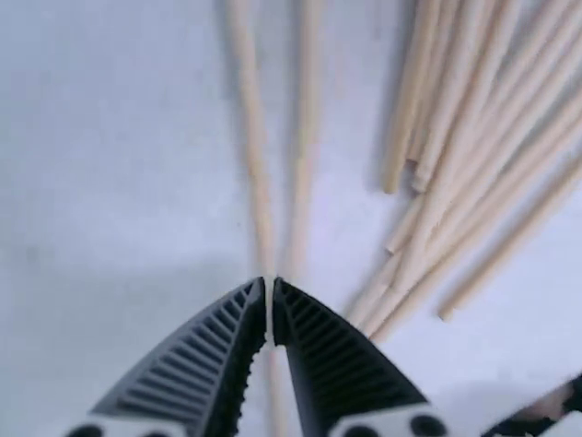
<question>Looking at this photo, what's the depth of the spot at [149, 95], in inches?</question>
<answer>4.8 in</answer>
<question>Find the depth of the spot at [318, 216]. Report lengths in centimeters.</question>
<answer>14.1 cm</answer>
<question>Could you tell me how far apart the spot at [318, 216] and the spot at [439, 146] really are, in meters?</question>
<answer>0.044 m</answer>
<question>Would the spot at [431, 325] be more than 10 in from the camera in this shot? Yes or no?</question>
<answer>No</answer>
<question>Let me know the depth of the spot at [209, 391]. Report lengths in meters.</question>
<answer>0.088 m</answer>
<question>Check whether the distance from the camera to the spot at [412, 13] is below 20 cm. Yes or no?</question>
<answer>Yes</answer>
